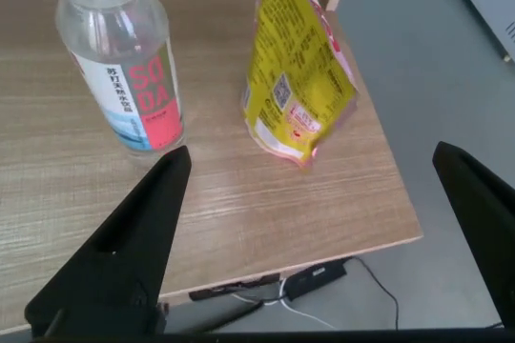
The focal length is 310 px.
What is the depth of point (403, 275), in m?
1.114
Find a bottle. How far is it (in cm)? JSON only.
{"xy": [112, 30], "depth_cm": 15.1}
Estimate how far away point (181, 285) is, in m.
0.274
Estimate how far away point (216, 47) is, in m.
0.376
